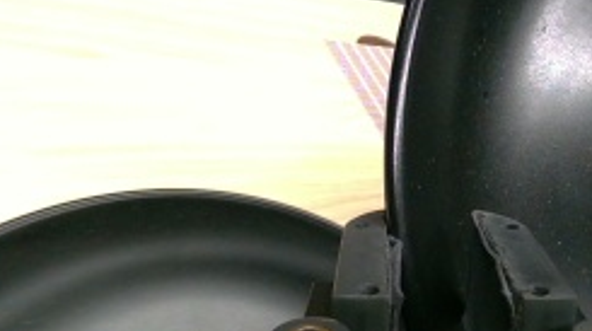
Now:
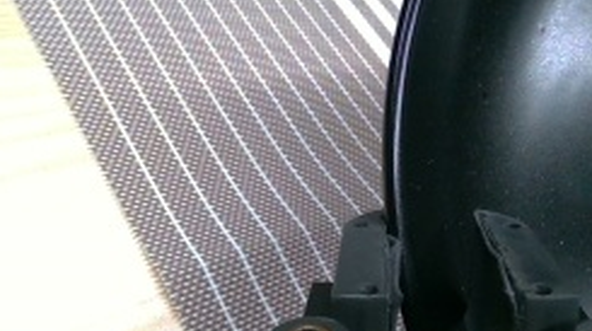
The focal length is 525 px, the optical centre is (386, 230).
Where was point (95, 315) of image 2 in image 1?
hidden
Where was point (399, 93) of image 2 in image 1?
moved
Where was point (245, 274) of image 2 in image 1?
hidden
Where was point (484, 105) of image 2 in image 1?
moved
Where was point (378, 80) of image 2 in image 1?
hidden
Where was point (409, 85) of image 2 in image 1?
moved
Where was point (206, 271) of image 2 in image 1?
hidden
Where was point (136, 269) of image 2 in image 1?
hidden
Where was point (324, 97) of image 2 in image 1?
hidden
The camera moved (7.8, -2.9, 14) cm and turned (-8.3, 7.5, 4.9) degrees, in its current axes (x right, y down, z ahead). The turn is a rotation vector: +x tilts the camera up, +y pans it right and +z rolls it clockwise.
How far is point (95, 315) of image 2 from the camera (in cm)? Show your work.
Match in image 1: hidden, so can't triangulate
Estimated depth ≈ 14.6 cm
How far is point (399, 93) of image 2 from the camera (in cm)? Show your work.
Match in image 1: it moved, so can't triangulate
Estimated depth ≈ 10.4 cm
